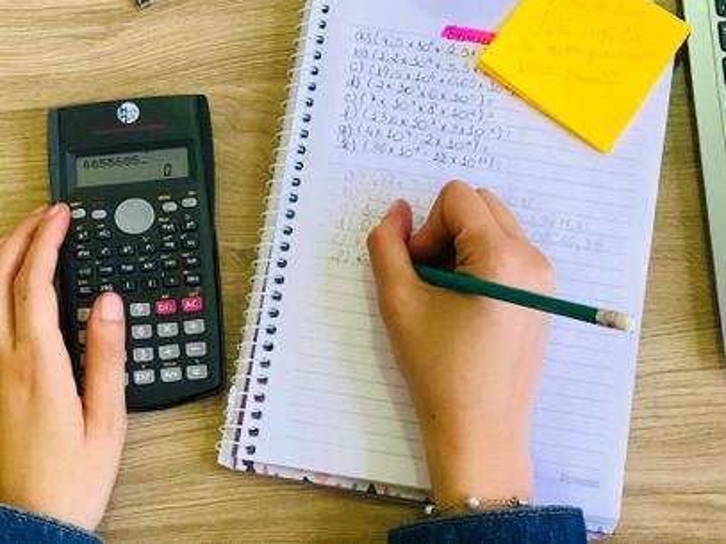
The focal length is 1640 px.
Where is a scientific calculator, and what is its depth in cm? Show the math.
Position in the image: (141, 238)
Edges: (120, 102), (170, 402)
Span in pixels = √((170 − 120)² + (402 − 102)²) = 304 px
Real span ≈ 15.1 cm
Distance from the camera = focal length × real span ÷ span in pixels = 1640 × 15.1 ÷ 304 = 81.5 cm
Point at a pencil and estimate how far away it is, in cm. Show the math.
Position in the image: (525, 298)
Edges: (414, 268), (634, 325)
Span in pixels = √((634 − 414)² + (325 − 268)²) = 227 px
Real span ≈ 10.3 cm
Distance from the camera = focal length × real span ÷ span in pixels = 1640 × 10.3 ÷ 227 = 74.4 cm
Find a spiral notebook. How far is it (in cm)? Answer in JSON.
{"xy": [412, 145], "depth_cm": 83.0}
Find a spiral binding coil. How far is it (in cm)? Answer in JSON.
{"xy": [275, 234], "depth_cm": 81.9}
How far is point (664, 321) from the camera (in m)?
0.82
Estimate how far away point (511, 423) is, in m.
0.78
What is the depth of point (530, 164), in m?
0.83
